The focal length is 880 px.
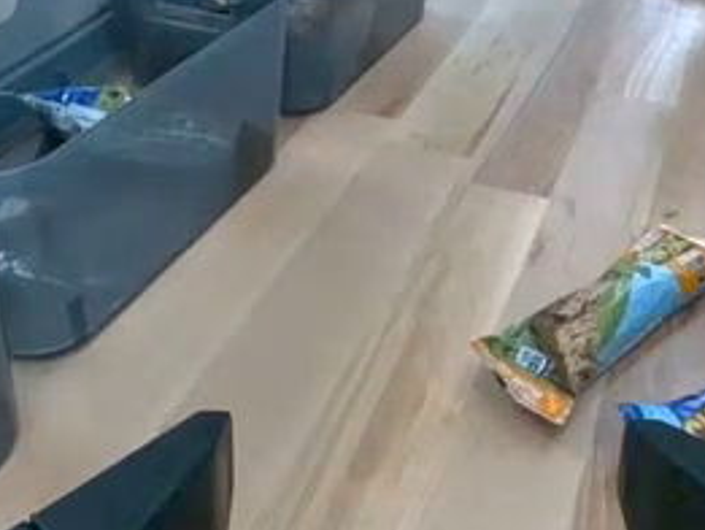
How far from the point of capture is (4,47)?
0.422m

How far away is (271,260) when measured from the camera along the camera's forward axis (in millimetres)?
366

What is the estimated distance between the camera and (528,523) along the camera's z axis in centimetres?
26.0

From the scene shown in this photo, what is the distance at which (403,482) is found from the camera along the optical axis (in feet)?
0.895

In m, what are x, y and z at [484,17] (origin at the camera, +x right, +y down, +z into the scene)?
(0.087, -0.162, 0.585)

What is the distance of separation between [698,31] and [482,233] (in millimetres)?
286

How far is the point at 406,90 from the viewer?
0.497 m

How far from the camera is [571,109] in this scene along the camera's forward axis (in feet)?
1.572

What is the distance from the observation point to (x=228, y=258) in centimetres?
36.8

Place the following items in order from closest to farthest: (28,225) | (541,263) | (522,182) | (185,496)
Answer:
1. (185,496)
2. (28,225)
3. (541,263)
4. (522,182)

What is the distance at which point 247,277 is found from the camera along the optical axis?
0.357 metres

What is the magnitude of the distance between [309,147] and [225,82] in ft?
0.302

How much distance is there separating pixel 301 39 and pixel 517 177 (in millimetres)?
127

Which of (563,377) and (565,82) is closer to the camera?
(563,377)

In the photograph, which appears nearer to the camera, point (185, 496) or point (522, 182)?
point (185, 496)

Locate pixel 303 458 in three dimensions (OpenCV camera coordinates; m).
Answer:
(-0.016, 0.063, 0.281)

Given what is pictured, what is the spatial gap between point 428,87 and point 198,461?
429 mm
